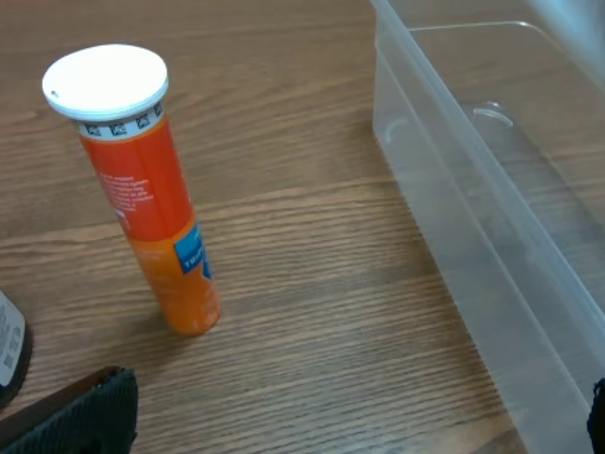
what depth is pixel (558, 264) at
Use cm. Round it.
14 cm

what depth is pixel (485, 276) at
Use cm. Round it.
20 cm

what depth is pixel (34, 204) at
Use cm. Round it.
30 cm

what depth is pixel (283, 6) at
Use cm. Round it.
47 cm

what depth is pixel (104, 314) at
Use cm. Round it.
25 cm

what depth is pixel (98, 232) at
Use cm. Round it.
28 cm

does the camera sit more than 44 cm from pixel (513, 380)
No

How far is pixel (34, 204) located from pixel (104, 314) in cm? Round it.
10 cm

